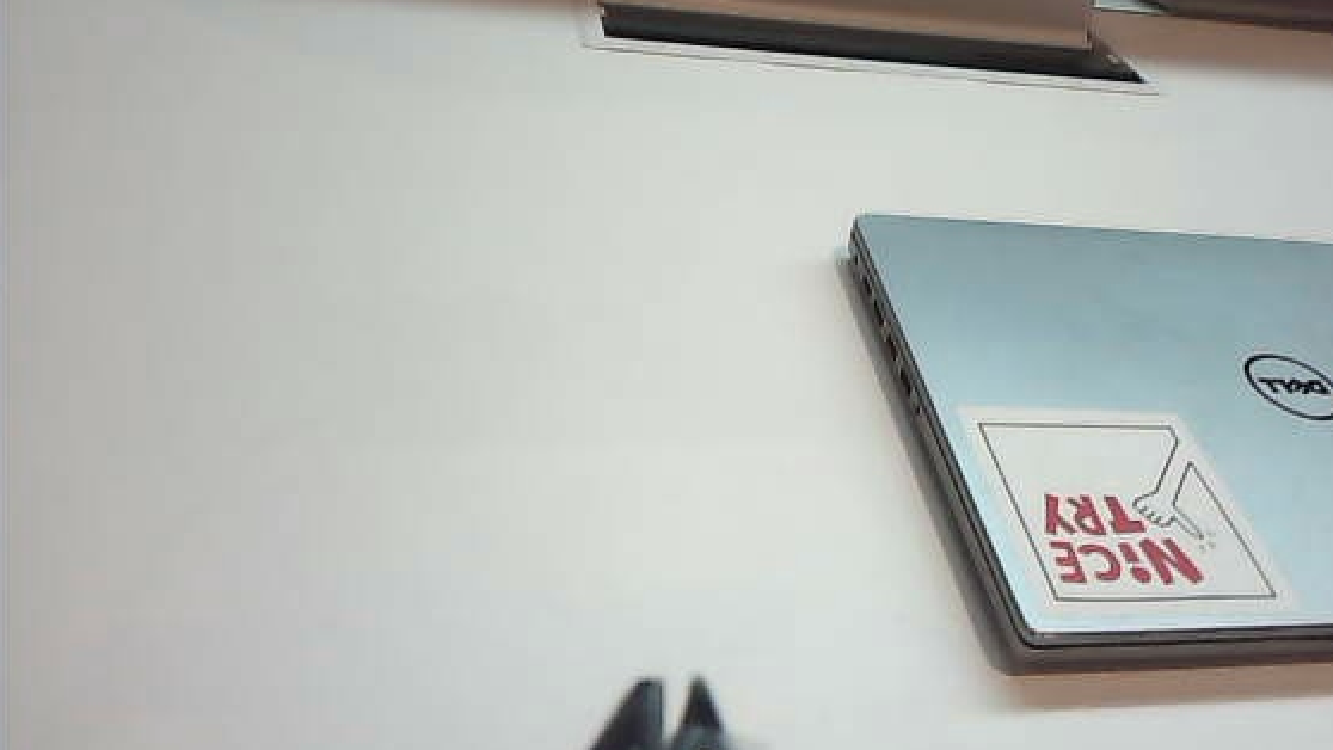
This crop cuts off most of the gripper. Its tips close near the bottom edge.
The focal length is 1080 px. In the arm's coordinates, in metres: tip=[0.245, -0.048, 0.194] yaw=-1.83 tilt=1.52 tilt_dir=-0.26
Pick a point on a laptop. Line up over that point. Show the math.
Laptop: at (1217, 450)
Where the gripper would land: below the image
Offset right in the image ~ 0.192 m
Offset up in the image ~ 0.252 m
Image right, in the arm's axes = (cos(yaw), sin(yaw)) = (cos(-1.83), sin(-1.83)) = (-0.256, -0.967)
Image up, in the arm's axes = (-sin(yaw), cos(yaw)) = (0.967, -0.256)
Move = offset right * image right + offset up * image up = 0.192 * (-0.256, -0.967) + 0.252 * (0.967, -0.256) = (0.195, -0.250) m
Target = tip + move = (0.245, -0.048) + (0.195, -0.250) = (0.440, -0.298) m
Distance to move = sqrt(0.195**2 + (-0.250)**2) = 0.317 m
Lined up already (within 0.02 m)? 0.317 >= 0.02, so no
